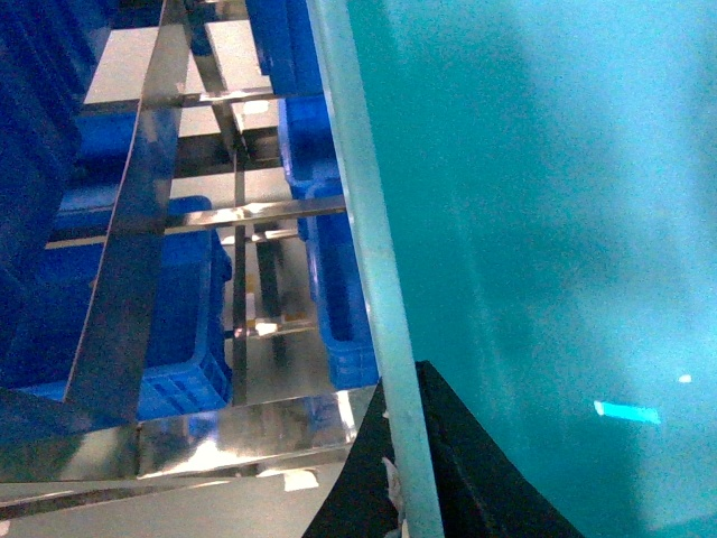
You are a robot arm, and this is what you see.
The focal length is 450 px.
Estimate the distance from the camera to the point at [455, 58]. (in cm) ~16.5 centimetres
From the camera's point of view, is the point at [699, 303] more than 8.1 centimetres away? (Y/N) Y
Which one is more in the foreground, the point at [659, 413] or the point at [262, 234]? the point at [659, 413]
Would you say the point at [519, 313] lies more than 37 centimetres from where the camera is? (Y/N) N
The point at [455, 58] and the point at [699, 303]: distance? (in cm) ~12.6 centimetres
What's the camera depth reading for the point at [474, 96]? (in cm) ~16.5 centimetres
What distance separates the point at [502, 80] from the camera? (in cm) ~16.6 centimetres
